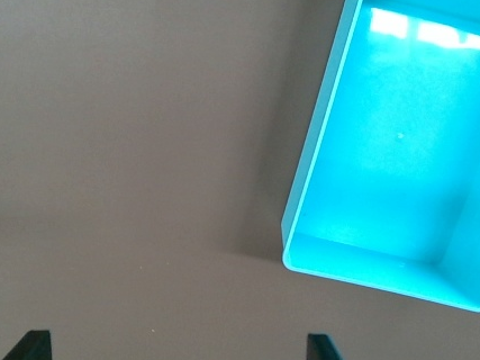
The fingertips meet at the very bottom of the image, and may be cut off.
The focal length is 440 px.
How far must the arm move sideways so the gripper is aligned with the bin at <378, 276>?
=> right: 20.5 cm
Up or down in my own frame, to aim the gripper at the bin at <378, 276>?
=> down
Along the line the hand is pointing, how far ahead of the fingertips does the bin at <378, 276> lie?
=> 32.3 cm
